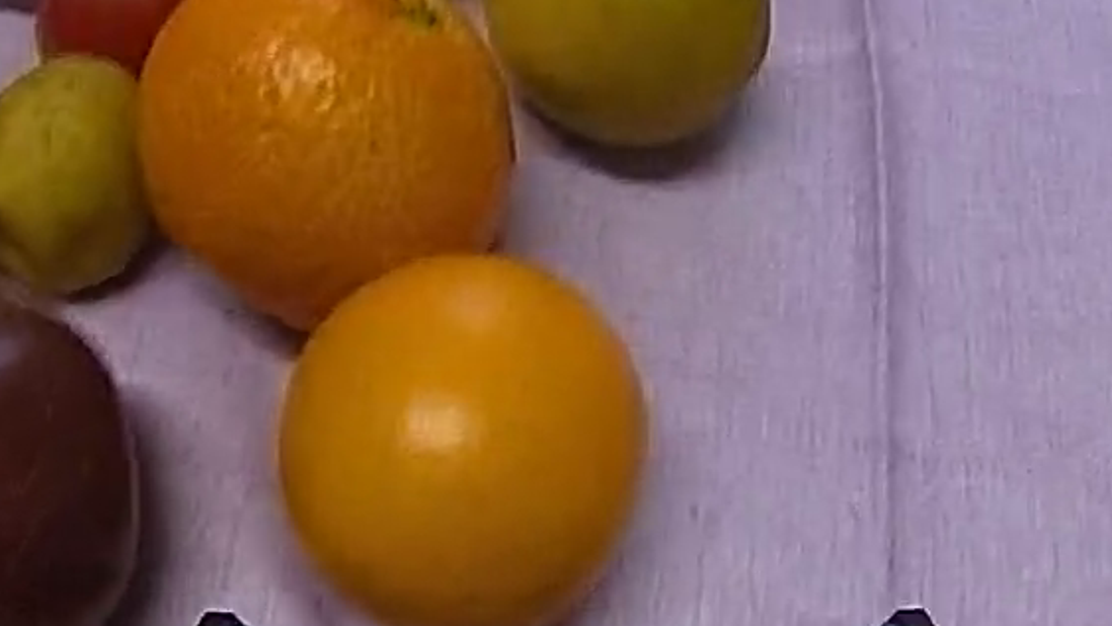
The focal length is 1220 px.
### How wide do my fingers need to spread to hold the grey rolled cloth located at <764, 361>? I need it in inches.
I can't tell, because I don't see any grey rolled cloth.

